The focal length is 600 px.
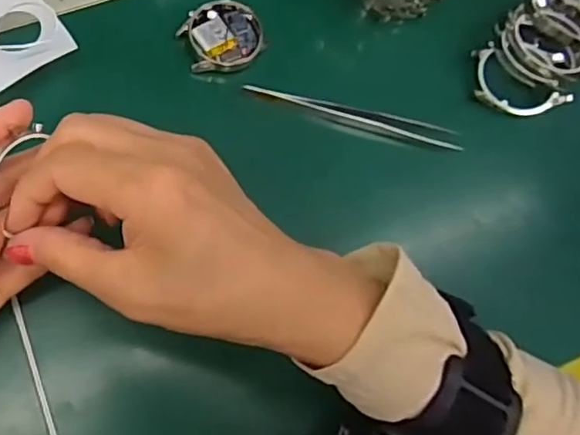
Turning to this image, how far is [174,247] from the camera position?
215 mm

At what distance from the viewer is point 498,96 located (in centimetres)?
39.0

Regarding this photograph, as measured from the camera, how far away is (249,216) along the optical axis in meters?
0.236

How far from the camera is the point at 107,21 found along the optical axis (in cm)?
36.4

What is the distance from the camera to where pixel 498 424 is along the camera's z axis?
0.272 metres

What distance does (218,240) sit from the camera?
0.222 metres

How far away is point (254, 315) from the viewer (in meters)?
0.235
